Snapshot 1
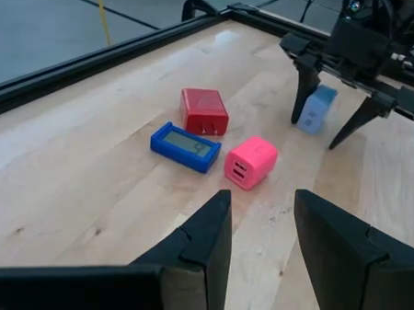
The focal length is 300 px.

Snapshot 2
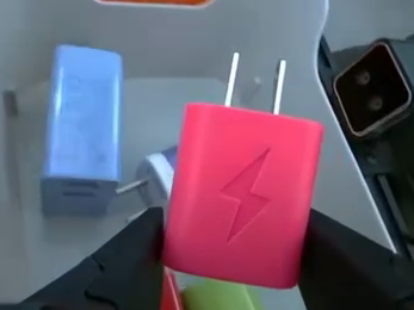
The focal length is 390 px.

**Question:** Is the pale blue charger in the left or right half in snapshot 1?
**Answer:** right

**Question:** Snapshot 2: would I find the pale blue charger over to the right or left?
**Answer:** left

